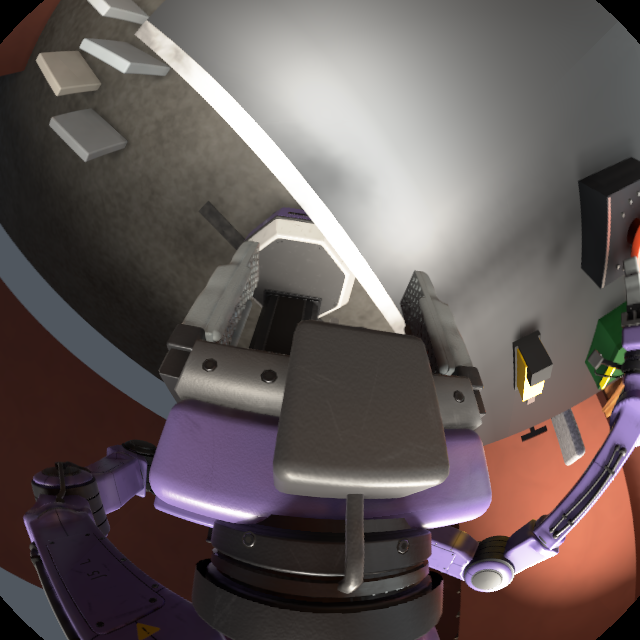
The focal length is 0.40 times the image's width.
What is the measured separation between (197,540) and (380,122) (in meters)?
4.52

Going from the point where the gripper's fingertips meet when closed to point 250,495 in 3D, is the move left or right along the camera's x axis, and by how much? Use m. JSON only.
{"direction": "left", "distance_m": 0.024}

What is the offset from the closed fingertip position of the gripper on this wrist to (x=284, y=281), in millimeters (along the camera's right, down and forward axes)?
(-154, -128, 869)

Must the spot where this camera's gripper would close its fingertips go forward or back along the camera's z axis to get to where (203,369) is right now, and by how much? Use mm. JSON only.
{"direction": "back", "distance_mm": 89}

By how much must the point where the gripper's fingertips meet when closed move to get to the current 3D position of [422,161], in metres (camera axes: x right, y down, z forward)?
(0.111, -0.156, 0.086)

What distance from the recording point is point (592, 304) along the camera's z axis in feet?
1.11

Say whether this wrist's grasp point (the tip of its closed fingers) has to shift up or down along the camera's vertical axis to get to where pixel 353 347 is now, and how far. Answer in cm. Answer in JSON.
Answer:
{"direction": "down", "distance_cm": 3.5}

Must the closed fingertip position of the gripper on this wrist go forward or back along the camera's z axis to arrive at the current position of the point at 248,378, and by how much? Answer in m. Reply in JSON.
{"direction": "back", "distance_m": 0.088}

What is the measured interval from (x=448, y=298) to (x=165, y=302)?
1668 millimetres

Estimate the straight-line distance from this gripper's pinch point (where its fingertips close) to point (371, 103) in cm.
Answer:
21.5

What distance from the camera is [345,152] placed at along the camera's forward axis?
0.804 ft

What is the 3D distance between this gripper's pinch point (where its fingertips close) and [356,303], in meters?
1.26

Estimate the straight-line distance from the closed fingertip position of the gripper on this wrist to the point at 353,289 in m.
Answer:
1.20

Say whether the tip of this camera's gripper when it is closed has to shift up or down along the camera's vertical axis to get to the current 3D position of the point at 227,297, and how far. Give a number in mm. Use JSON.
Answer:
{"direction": "down", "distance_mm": 19}

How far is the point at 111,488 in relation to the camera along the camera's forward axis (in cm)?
21.5

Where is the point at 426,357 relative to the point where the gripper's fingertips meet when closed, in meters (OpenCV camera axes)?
(0.015, 0.037, -0.101)

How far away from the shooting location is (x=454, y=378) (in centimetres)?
7.8

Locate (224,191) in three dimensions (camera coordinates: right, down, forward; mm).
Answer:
(-431, -580, 994)

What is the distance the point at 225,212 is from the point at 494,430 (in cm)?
150.8

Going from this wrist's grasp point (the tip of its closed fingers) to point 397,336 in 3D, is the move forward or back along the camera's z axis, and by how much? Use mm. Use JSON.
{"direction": "back", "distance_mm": 98}
